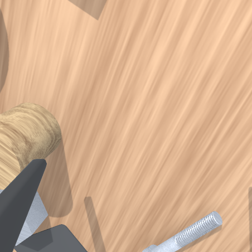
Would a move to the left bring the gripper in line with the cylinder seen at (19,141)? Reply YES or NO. YES
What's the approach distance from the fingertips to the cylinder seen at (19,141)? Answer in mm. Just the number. 8
